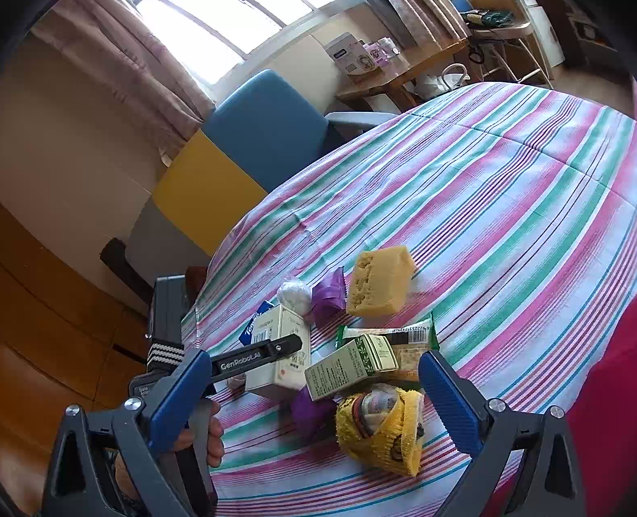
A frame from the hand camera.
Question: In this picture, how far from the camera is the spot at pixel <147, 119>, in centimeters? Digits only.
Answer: 83.0

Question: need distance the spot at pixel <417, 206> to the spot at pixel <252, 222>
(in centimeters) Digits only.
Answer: 33.4

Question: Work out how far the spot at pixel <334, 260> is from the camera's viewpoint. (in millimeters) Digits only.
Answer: 350

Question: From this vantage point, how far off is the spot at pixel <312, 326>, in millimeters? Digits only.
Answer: 303

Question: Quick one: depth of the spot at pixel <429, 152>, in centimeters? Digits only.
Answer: 34.7

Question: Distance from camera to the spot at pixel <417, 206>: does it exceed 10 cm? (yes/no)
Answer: yes

